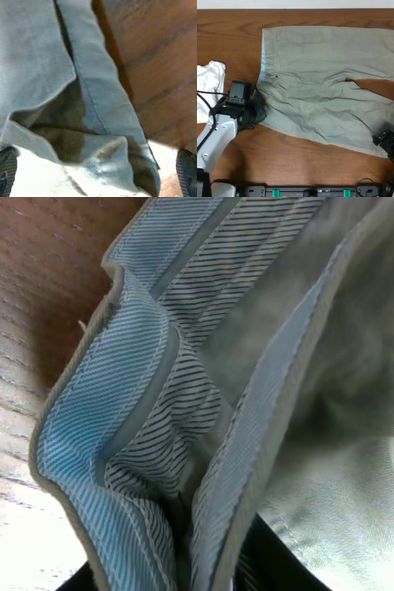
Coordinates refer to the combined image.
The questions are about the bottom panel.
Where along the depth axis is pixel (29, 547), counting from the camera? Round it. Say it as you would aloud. Twelve centimetres
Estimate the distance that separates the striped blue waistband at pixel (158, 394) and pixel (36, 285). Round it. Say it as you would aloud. Five centimetres
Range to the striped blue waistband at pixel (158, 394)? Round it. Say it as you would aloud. Ten centimetres
